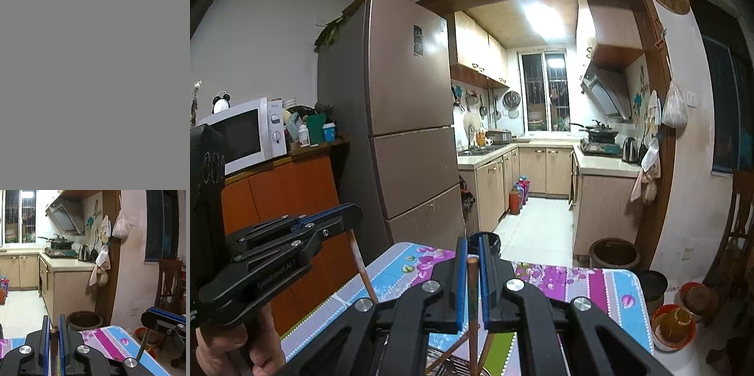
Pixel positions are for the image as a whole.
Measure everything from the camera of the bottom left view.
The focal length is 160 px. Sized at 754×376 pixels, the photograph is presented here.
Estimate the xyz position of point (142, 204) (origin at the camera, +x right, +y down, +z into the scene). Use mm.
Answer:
(568, -795, 1435)

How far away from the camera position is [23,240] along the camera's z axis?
3067mm

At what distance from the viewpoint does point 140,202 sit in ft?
4.644

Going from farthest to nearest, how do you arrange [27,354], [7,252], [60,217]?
[7,252]
[60,217]
[27,354]

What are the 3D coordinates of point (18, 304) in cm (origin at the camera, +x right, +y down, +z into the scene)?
(-120.1, 36.5, 230.1)

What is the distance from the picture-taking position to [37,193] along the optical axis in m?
2.855

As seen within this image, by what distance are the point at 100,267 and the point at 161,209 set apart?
1.148 metres

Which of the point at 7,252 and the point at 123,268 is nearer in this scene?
the point at 123,268

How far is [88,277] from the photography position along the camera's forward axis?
1.697m

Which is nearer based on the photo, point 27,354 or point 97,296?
point 27,354

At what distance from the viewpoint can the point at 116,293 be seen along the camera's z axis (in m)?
1.561

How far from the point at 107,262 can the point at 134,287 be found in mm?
436

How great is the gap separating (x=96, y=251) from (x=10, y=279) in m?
1.864

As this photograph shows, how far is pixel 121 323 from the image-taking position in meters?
1.746

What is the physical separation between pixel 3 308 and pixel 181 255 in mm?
2821

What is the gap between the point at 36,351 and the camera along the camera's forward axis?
3.09 inches

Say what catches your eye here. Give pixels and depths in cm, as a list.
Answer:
- chopstick (54,371): 12.1 cm

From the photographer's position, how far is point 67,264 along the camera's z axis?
5.447 feet
